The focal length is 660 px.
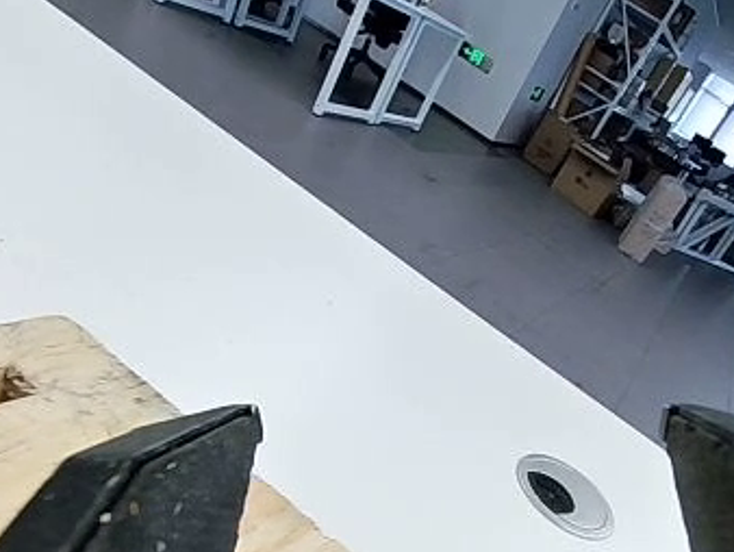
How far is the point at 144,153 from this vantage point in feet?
1.493

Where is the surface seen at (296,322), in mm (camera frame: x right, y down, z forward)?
(-36, 25, 354)

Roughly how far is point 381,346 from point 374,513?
0.129 m

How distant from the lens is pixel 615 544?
297 mm

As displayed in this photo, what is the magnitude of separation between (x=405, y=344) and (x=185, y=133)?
241 mm

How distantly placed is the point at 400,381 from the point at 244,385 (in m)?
0.090

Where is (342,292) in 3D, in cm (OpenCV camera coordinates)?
(-1.4, 1.1, 40.6)

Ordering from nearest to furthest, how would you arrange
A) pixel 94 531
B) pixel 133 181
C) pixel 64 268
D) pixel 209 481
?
pixel 94 531, pixel 209 481, pixel 64 268, pixel 133 181

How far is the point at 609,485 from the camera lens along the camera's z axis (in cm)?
34.2

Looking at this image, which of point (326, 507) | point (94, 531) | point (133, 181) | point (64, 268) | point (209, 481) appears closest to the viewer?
point (94, 531)

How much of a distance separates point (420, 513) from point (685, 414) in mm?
194

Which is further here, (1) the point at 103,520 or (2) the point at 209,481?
(2) the point at 209,481

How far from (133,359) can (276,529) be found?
0.374 ft

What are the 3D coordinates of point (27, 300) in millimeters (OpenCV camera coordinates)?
(-130, 12, 283)

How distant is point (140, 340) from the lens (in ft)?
0.950

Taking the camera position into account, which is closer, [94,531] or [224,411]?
[94,531]

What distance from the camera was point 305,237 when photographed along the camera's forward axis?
45.1 centimetres

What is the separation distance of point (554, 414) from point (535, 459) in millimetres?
60

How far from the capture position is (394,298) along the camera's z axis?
1.415ft

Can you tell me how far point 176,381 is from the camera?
27.5cm

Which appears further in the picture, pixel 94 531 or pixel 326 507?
pixel 326 507

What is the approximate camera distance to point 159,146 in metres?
0.476

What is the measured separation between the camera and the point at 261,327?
13.31 inches
